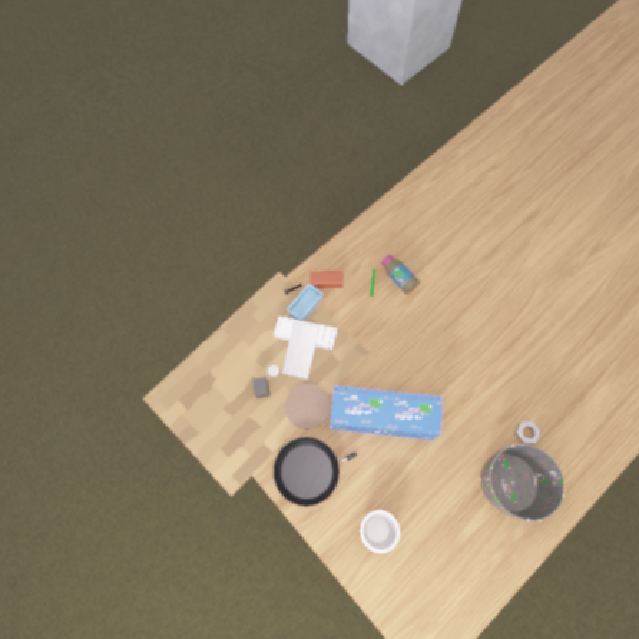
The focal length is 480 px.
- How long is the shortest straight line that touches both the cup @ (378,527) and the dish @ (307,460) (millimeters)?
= 73
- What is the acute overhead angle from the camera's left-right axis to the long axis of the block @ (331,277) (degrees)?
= 0
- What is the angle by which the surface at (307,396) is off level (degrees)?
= 0
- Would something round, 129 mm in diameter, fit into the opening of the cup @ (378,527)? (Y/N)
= N.
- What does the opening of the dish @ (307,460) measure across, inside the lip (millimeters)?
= 126
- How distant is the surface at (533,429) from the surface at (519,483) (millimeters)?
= 107
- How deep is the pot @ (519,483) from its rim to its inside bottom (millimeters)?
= 89
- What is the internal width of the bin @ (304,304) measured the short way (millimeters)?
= 33
